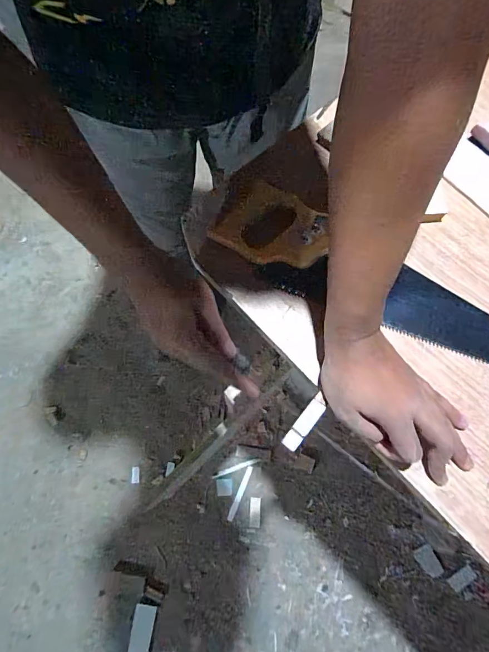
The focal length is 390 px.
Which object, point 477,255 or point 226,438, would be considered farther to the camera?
point 226,438

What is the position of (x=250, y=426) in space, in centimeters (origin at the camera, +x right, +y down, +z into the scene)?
(1.6, 27.6, 109.8)

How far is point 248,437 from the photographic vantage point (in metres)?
1.093

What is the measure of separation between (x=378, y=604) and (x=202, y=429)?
0.593 metres

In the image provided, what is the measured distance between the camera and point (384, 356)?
14.26 inches

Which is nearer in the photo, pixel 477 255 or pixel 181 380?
pixel 477 255

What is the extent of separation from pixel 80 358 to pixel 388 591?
1.011m

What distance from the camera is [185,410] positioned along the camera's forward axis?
44.11 inches

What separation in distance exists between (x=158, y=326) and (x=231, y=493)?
1.697 ft

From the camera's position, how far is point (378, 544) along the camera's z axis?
1020 millimetres

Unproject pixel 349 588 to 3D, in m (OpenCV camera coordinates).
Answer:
(0.256, 0.639, 0.996)

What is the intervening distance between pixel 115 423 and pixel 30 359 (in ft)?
1.064

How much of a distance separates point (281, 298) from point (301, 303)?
23 mm

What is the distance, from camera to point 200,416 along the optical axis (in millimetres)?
1117

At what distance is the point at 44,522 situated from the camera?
3.412ft

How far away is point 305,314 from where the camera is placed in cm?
43.1

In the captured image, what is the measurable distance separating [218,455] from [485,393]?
79.7 cm

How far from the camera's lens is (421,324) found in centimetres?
43.1

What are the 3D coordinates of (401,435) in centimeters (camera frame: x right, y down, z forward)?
(13.7, 9.5, 35.0)

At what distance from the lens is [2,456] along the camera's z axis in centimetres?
108.8

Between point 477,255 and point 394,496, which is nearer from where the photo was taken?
point 477,255
